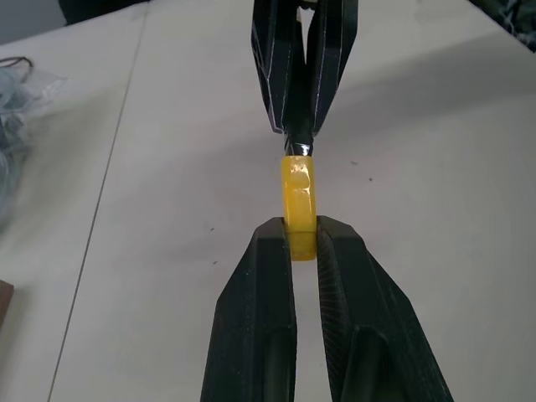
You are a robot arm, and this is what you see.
- estimated width of the cap at (300, 199): 10 millimetres.
- est. length of the cap at (300, 199): 34 millimetres.
